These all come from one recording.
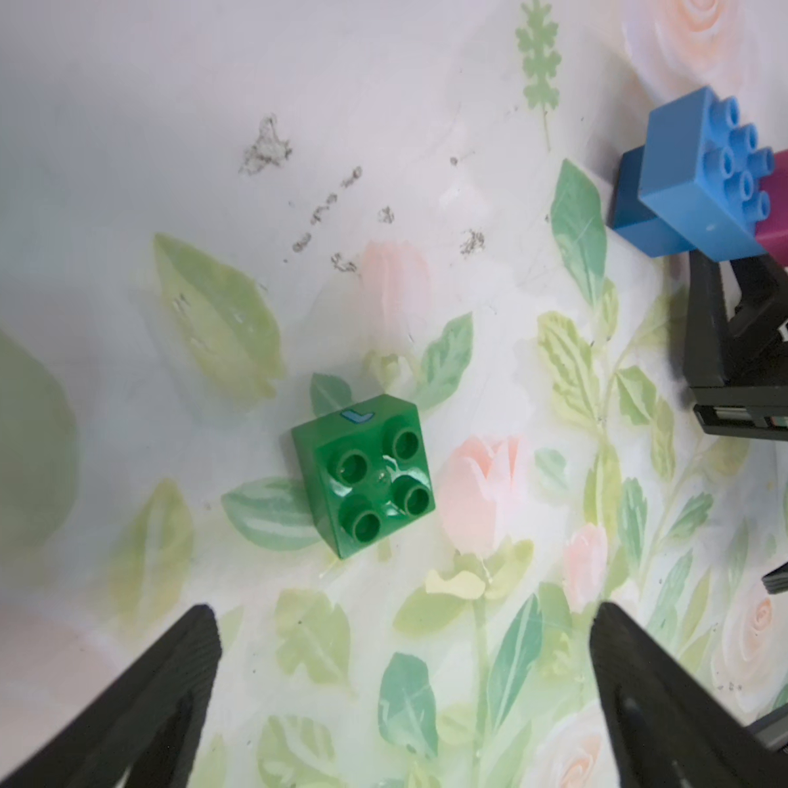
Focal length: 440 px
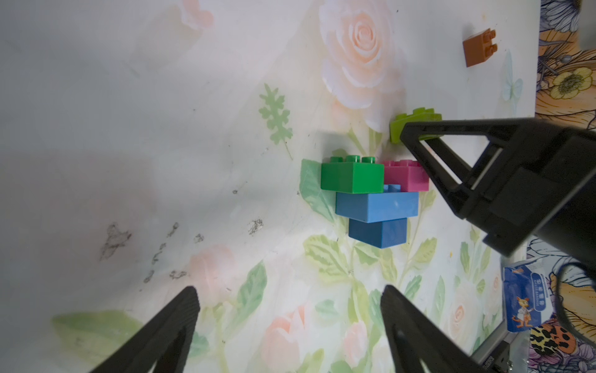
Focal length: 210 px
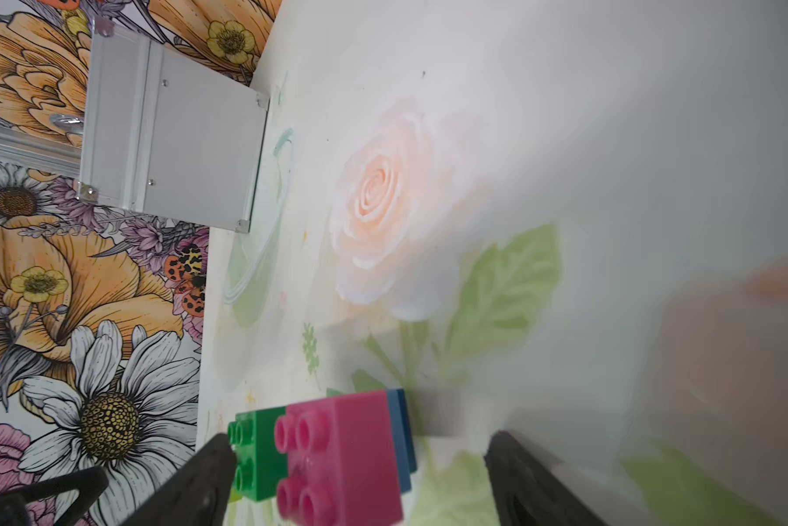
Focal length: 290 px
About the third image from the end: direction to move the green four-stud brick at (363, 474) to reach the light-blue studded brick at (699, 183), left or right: right
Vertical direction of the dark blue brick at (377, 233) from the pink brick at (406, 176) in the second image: down
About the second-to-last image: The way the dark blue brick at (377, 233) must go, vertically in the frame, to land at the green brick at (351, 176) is up.
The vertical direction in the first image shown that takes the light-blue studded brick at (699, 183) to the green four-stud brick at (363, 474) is down.
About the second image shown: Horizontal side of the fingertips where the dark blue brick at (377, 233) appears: right
